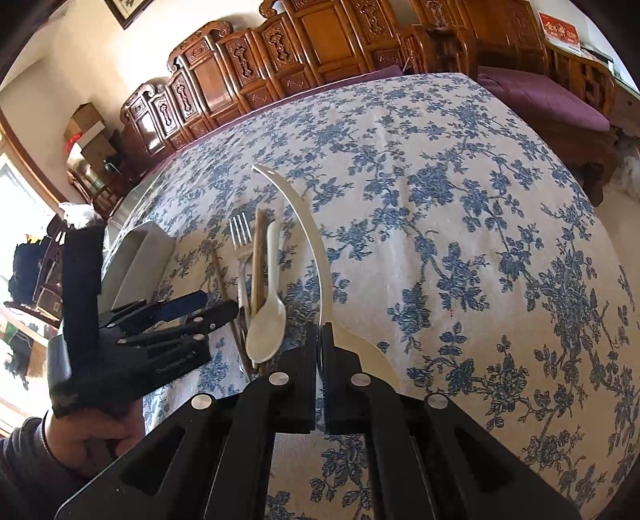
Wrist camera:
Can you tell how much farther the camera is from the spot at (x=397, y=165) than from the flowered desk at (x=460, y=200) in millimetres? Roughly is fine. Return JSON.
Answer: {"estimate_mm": 56}
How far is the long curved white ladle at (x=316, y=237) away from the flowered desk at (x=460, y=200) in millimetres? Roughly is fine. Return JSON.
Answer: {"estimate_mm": 154}
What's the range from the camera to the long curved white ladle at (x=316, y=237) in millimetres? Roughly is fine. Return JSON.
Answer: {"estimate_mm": 142}
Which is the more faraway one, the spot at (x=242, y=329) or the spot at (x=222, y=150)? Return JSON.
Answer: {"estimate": "spot at (x=222, y=150)"}
